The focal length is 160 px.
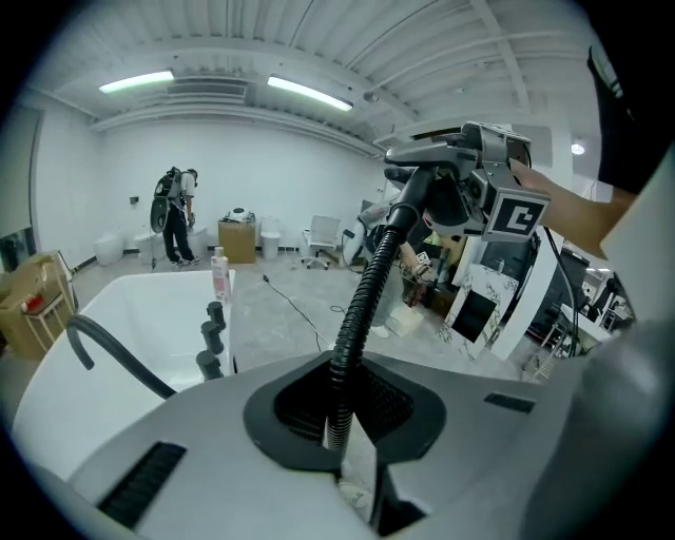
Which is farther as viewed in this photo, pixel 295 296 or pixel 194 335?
pixel 295 296

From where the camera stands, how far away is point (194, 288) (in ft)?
2.245

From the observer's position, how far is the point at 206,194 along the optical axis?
230.5 centimetres

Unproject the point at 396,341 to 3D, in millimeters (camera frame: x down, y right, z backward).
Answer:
(647, 554, -1395)

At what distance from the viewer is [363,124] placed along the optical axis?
2.624 meters

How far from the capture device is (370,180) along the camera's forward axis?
12.640 ft

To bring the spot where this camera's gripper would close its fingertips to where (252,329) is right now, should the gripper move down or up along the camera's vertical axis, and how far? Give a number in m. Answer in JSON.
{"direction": "down", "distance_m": 0.417}

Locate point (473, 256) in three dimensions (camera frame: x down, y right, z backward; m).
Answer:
(-0.218, 1.817, -1.761)

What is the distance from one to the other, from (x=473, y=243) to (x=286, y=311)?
8.007 feet

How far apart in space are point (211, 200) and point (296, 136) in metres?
2.130

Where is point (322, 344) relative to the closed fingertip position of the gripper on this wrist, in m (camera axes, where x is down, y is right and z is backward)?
(0.525, -0.131, -1.116)

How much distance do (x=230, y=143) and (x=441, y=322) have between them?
450.6cm

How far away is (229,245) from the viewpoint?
2.221m

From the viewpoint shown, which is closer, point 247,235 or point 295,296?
point 295,296

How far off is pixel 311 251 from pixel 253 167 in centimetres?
202.9

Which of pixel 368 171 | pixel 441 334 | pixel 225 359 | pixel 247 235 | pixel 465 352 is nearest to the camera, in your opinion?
pixel 225 359

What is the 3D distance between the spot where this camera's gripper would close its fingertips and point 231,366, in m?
0.442

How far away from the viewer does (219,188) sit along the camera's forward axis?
2.393 meters

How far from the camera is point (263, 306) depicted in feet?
4.991

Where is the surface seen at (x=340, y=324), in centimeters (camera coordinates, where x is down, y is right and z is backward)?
(50.1, 2.6, -151.1)

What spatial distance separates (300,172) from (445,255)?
10.285ft

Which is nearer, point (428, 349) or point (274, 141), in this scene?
point (428, 349)

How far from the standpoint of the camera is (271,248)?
2.850 m

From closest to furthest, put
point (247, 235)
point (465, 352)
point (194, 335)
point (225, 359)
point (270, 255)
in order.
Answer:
point (225, 359) < point (194, 335) < point (465, 352) < point (247, 235) < point (270, 255)

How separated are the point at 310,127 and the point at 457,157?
3520 millimetres

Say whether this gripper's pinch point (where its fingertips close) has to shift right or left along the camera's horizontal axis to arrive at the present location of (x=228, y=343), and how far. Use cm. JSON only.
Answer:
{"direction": "left", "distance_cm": 33.4}

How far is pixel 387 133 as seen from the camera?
2596 millimetres
